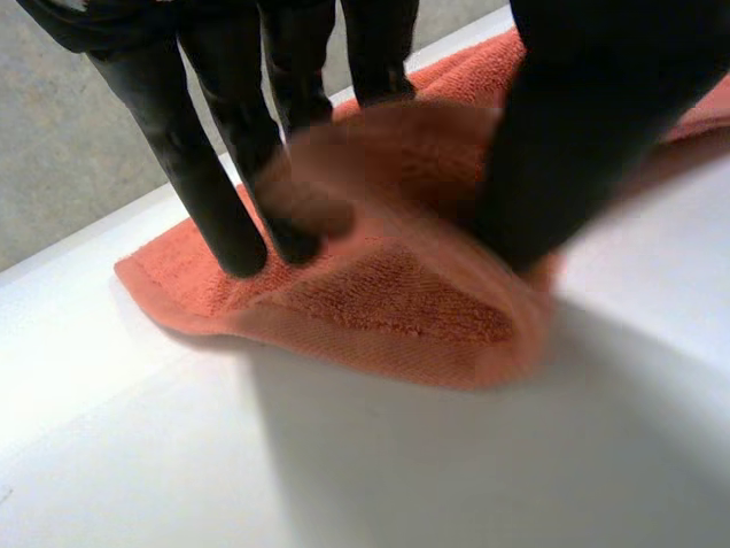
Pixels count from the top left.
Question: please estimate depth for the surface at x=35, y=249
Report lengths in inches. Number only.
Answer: 24.8

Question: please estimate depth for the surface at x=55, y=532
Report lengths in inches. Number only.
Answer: 5.3

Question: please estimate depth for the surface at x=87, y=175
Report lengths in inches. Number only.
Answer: 24.4

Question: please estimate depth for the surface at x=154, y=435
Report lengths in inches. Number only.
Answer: 6.0

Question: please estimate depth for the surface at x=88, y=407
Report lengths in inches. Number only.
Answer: 7.3

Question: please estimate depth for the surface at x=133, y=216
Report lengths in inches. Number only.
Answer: 21.0

